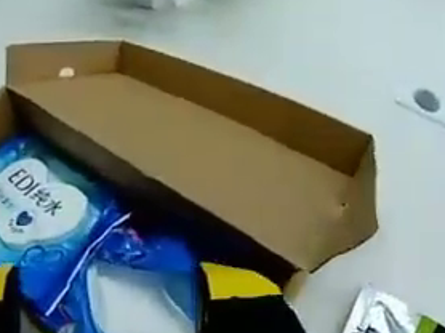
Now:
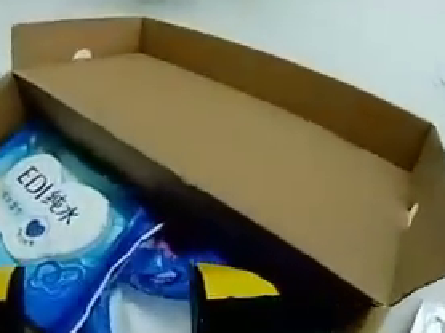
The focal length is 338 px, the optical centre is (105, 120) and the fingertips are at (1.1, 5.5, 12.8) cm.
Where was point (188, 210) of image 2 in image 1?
[153, 203]
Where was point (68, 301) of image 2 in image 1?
[52, 276]
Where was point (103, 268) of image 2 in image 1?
[81, 249]
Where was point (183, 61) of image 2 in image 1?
[155, 81]
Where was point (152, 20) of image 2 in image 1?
[130, 43]
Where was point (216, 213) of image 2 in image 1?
[176, 204]
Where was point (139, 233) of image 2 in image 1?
[111, 221]
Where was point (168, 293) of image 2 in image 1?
[135, 265]
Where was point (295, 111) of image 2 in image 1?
[254, 126]
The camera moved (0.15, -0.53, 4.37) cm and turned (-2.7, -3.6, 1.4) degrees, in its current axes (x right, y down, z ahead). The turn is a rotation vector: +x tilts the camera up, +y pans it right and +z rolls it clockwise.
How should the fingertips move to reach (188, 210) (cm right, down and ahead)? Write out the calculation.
In image 1: (153, 203)
Lens distortion: too large to triangulate
Depth by eye ≈ 16.0 cm
Right of the camera ≈ 4.1 cm
Down from the camera ≈ 4.5 cm
From the fingertips = (right, down, depth) - fingertips = (4.1, 4.5, 16.0) - (1.1, 5.5, 12.8) = (3.0, -1.0, 3.2) cm
If I closed now, would that point be between the fingertips? no
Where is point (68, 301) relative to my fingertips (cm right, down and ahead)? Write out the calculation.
In image 1: (52, 276)
Lens distortion: too large to triangulate
Depth by eye ≈ 16.6 cm
Right of the camera ≈ -2.1 cm
Down from the camera ≈ 10.0 cm
From the fingertips = (right, down, depth) - fingertips = (-2.1, 10.0, 16.6) - (1.1, 5.5, 12.8) = (-3.2, 4.5, 3.8) cm
If I closed now, would that point be between the fingertips? no
